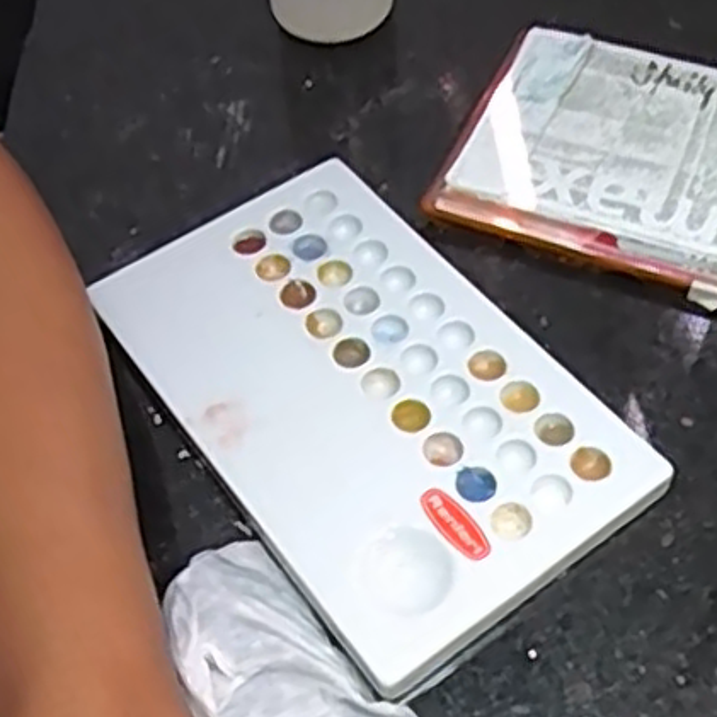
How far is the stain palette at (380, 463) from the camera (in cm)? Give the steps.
Endpoints: (231, 209), (534, 594)
Physical size ~ 13.8 cm
Size in pixels = sqrt((534 - 231)**2 + (594 - 209)**2) = 490 px
Focal length ~ 990 px
Distance = focal length * physical size / size in pixels = 990 * 13.8 / 490 = 27.9 cm
